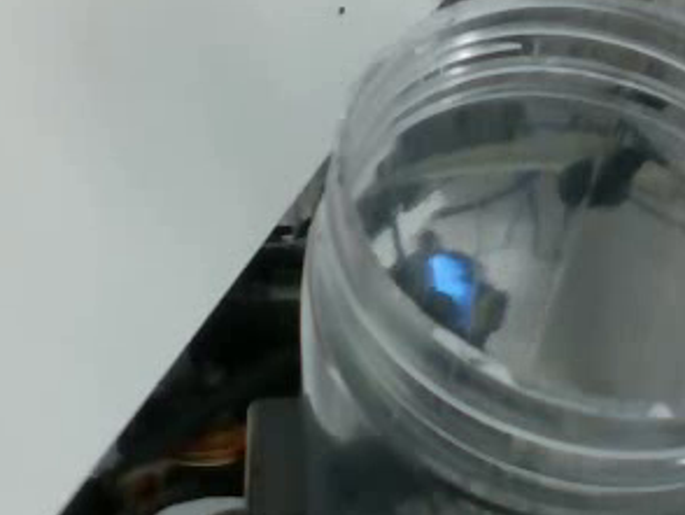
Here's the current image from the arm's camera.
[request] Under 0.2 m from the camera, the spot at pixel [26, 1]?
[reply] nope
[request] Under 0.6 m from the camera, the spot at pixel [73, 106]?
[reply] yep
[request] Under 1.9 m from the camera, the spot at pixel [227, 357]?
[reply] yep
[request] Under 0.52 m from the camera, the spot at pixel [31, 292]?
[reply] yep
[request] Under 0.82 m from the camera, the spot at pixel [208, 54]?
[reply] yep
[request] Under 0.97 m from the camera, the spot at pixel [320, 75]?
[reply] yep
